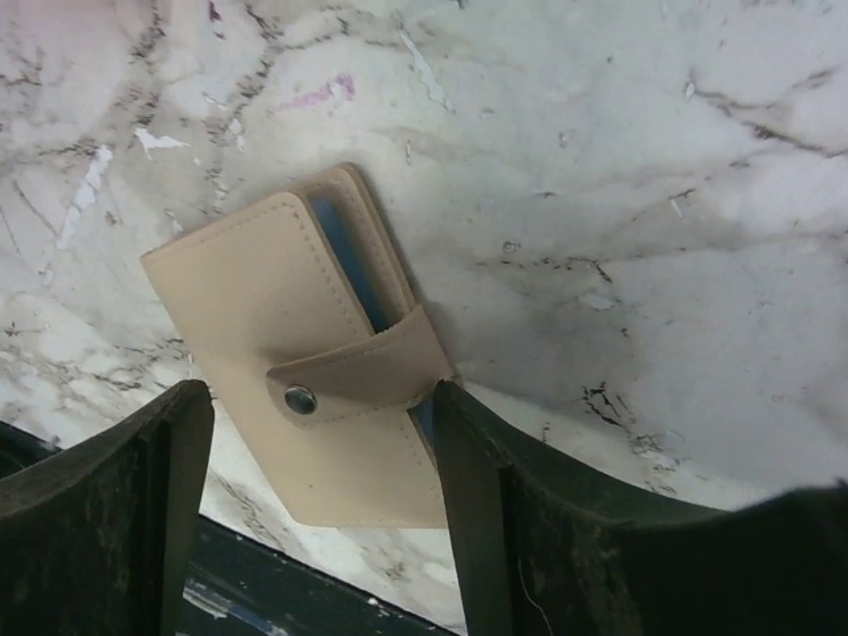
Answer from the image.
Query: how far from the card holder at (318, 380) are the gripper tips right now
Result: 0.5 cm
